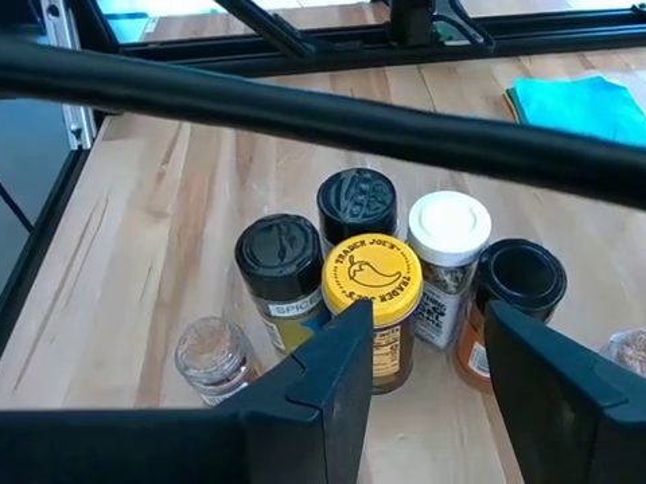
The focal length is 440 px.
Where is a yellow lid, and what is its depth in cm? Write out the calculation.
Location: (372, 269)
Endpoints: (323, 280), (421, 280)
Apparent span = 421 - 323 = 98 px
Physical span ≈ 4.7 cm
Depth = focal length × physical span / apparent span = 440 × 4.7 / 98 = 21.1 cm
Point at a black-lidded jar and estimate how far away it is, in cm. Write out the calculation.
Location: (357, 195)
Endpoints: (320, 214), (395, 201)
Apparent span = √((395 - 320)² + (214 - 201)²) = 76 px
Physical span ≈ 4.1 cm
Depth = focal length × physical span / apparent span = 440 × 4.1 / 76 = 23.7 cm
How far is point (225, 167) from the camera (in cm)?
42.3
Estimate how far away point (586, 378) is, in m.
0.066
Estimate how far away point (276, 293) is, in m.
0.224
